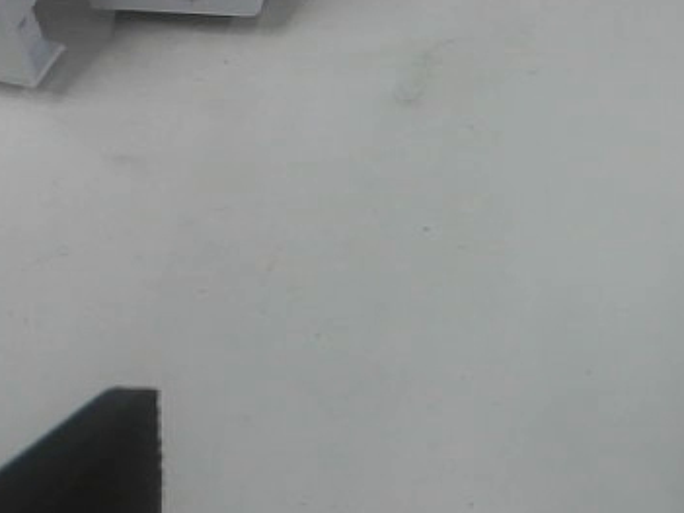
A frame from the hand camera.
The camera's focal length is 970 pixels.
Camera-wise, the point at (649, 402) or the point at (591, 4), which is closer?

the point at (649, 402)

Need depth of the table located at (599, 65) from the camera. Give it in inches. Round it.

~20 inches

Is the point at (683, 508) located more distant from the camera compared to the point at (228, 194)? Reply YES or NO.

NO

Can you estimate how far the table located at (599, 65) is from the point at (620, 389), in inches? Round it.

~8 inches

